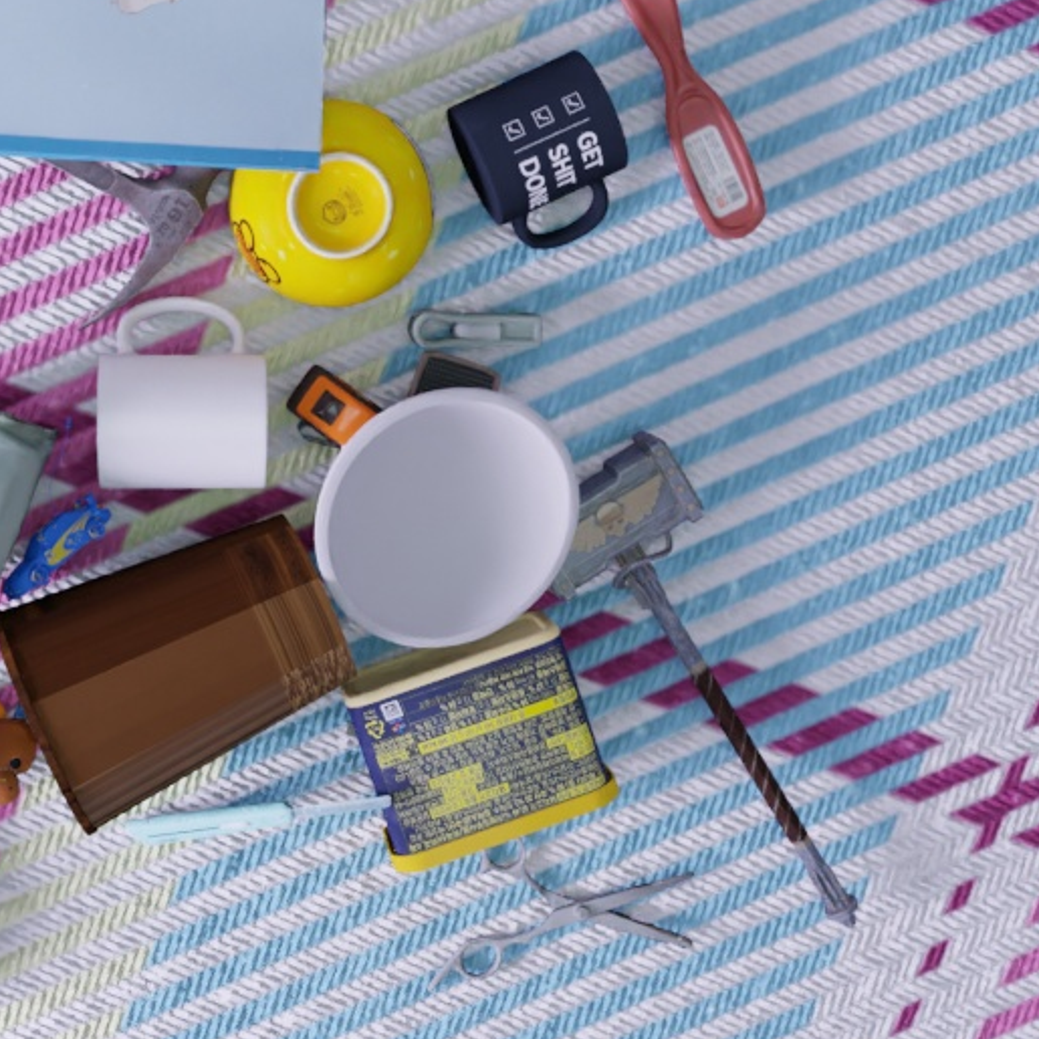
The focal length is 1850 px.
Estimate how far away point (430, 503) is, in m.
0.987
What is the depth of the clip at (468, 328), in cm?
105.4
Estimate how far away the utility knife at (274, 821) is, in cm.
105.2
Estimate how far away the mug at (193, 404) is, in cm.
102.8
